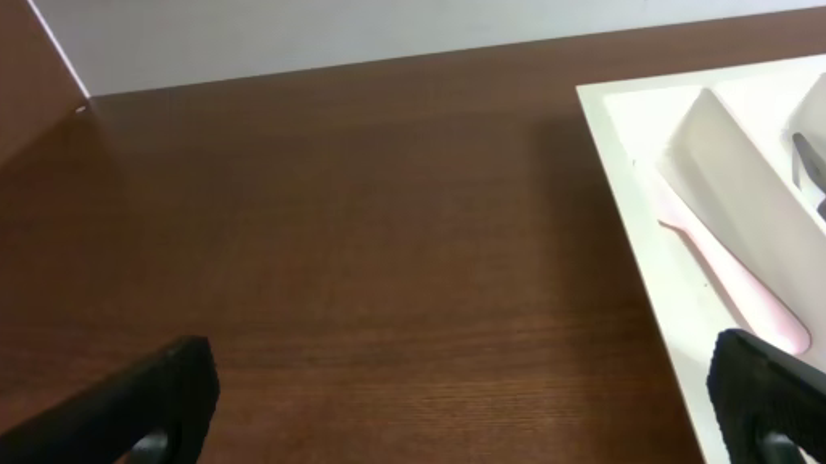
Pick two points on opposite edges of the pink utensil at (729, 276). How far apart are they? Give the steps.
Real span ≈ 12.5 cm
Edge pixels: (656, 200), (801, 351)
Span in the image = √((801 − 656)² + (351 − 200)²) = 209 px
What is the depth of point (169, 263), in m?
0.379
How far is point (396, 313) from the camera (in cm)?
31.2
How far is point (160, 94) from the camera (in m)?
0.635
